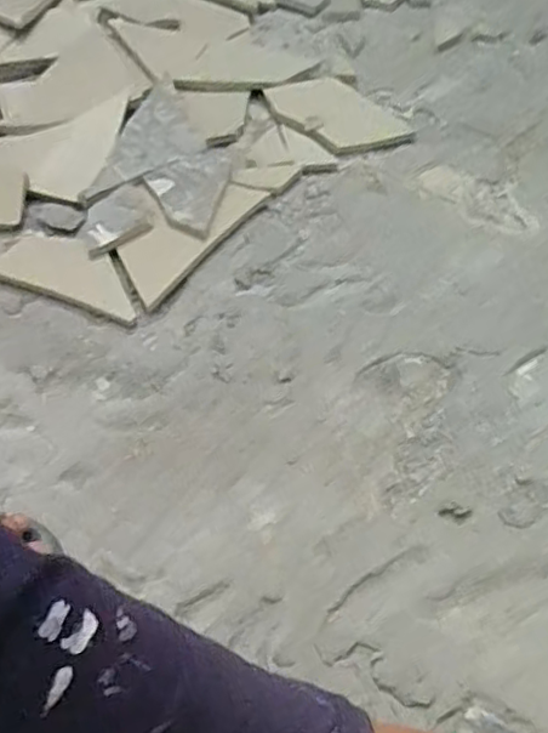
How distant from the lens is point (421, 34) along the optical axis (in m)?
1.02

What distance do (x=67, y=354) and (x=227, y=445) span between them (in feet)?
0.57

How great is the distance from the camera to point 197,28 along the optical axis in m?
1.00

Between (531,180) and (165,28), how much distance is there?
20.05 inches

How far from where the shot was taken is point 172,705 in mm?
337

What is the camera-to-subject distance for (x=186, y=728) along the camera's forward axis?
0.34 metres

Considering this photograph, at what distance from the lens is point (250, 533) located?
1.890 feet

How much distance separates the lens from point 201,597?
55.0 cm

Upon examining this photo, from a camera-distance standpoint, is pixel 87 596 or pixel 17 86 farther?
pixel 17 86

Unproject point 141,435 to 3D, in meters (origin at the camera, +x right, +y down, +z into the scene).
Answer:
(-0.114, 0.059, 0.633)

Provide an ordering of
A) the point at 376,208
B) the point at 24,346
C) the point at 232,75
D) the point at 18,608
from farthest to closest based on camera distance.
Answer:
the point at 232,75
the point at 376,208
the point at 24,346
the point at 18,608

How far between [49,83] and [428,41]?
19.16 inches

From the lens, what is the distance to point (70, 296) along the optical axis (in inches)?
28.41

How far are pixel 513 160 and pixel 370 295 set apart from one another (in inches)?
10.87

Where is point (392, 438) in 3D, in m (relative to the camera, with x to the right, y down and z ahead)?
(0.102, 0.062, 0.629)

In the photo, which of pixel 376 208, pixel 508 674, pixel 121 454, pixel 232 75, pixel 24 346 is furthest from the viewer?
pixel 232 75

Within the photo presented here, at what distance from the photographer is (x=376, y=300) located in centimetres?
72.6

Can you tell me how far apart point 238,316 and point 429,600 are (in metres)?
0.32

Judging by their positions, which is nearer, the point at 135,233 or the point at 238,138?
the point at 135,233

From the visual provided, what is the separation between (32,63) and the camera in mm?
934

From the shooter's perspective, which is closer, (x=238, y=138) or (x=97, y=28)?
(x=238, y=138)

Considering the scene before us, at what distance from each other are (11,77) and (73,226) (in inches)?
10.36

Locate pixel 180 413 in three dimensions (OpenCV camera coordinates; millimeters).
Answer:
(-82, 42, 647)
